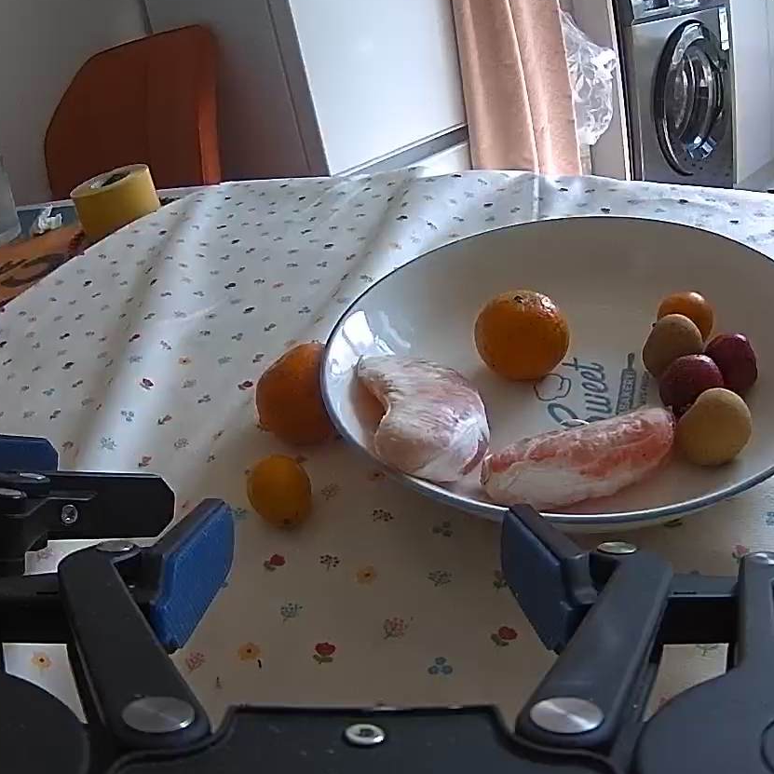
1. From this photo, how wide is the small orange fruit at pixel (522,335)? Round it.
4 cm
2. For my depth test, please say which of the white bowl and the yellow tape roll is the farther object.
the yellow tape roll
